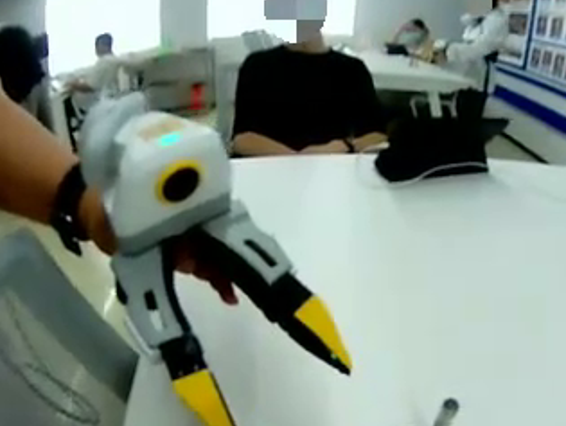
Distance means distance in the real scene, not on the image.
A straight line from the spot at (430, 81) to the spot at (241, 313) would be 1944 millimetres long.
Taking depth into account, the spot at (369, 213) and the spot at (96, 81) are 4078 millimetres apart.
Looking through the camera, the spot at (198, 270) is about 278 millimetres away.
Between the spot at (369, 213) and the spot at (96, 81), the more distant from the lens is the spot at (96, 81).
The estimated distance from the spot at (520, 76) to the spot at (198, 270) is 4029 millimetres.
